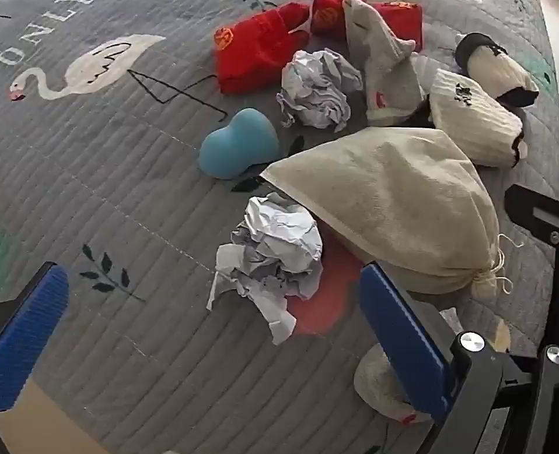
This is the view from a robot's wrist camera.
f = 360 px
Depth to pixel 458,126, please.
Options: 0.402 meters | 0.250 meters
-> 0.250 meters
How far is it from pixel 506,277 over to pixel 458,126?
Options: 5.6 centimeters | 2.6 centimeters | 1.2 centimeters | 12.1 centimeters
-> 12.1 centimeters
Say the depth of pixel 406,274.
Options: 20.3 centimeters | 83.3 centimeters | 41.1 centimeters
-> 20.3 centimeters
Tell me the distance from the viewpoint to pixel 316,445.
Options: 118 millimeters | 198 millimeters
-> 198 millimeters
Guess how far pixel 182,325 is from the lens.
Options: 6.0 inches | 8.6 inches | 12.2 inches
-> 8.6 inches
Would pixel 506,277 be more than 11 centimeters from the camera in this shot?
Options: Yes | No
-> Yes
